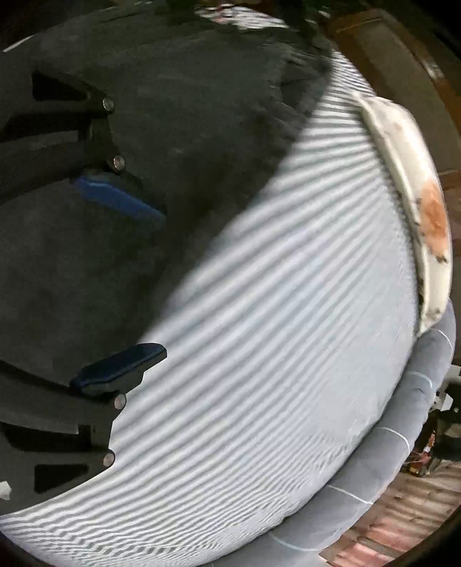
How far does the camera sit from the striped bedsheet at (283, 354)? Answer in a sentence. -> The estimated depth of the striped bedsheet at (283, 354) from the camera is 0.188 meters.
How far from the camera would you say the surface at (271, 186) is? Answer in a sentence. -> The camera sees the surface at (271, 186) at a depth of 0.178 meters.
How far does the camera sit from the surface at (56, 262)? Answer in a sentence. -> The scene depth at the surface at (56, 262) is 0.109 meters.
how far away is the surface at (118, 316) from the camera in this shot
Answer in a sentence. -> The surface at (118, 316) has a depth from the camera of 0.128 meters.
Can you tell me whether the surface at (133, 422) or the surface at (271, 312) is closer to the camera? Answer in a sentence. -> Between the surface at (133, 422) and the surface at (271, 312), the one closer to the camera is the surface at (133, 422).
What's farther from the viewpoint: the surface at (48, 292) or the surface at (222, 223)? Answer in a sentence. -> In terms of distance to the camera, between the surface at (48, 292) and the surface at (222, 223) the larger belongs to the surface at (222, 223).
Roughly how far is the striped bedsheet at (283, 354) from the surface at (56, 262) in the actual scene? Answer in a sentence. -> A straight line from the striped bedsheet at (283, 354) to the surface at (56, 262) would be 0.198 meters long.
